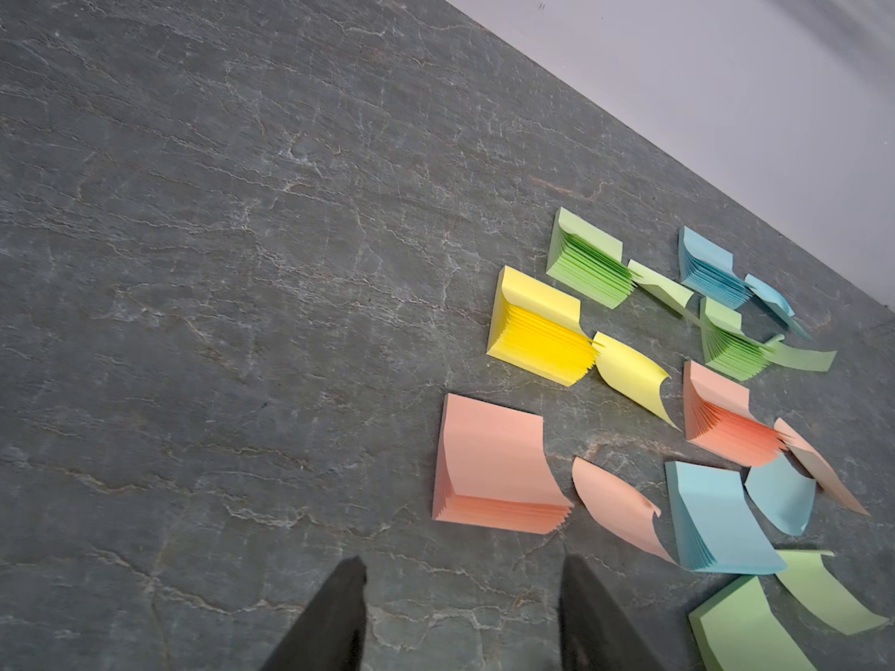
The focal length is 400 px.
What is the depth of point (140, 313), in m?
0.227
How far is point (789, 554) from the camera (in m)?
0.345
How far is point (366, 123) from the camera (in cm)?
34.8
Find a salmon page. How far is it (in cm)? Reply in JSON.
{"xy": [615, 506], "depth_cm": 30.0}
